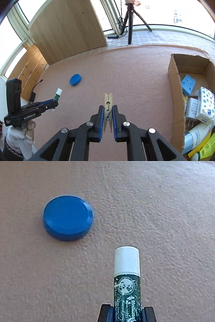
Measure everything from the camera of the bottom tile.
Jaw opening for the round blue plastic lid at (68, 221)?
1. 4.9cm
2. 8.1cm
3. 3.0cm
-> 1
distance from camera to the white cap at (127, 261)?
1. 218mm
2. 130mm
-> 2
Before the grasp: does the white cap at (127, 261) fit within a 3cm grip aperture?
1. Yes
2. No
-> 1
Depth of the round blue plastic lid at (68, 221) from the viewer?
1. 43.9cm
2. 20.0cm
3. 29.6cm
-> 2
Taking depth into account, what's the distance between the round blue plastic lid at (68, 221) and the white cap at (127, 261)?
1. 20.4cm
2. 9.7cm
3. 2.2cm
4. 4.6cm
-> 2
